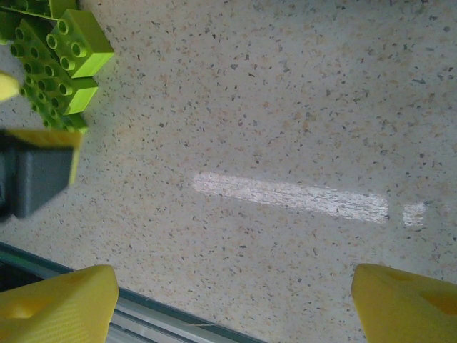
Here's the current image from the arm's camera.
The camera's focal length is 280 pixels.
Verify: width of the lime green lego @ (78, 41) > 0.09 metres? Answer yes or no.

No.

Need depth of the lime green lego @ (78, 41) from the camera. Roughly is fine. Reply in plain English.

Measured from the camera, the lime green lego @ (78, 41) is 0.18 metres away.

